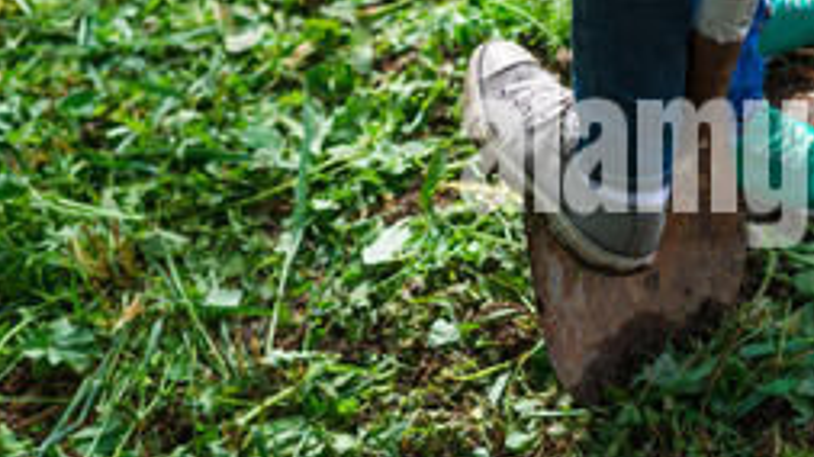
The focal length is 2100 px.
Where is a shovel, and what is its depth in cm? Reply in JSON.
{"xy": [699, 233], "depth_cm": 211.7}
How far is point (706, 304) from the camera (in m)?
2.128
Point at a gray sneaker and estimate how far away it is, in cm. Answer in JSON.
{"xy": [542, 152], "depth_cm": 207.4}
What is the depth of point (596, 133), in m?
1.960
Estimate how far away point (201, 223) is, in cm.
229.5
